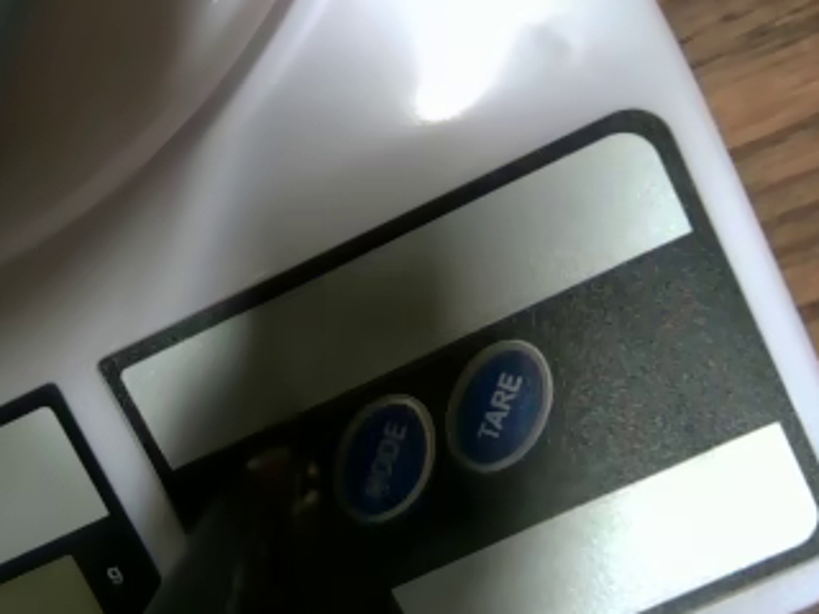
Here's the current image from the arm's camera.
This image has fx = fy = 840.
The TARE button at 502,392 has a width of 0.4 inches.
